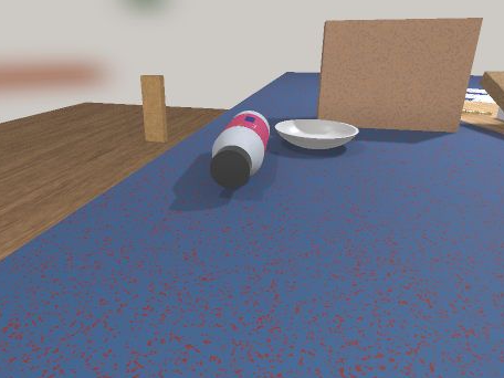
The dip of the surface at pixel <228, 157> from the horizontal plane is 89°.
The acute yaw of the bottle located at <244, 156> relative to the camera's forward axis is 6°.
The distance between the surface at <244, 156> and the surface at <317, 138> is 12.4 centimeters.
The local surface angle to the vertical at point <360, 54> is 0°.
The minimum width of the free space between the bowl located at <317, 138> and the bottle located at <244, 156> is 1.7 centimeters.
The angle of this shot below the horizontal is 24°.
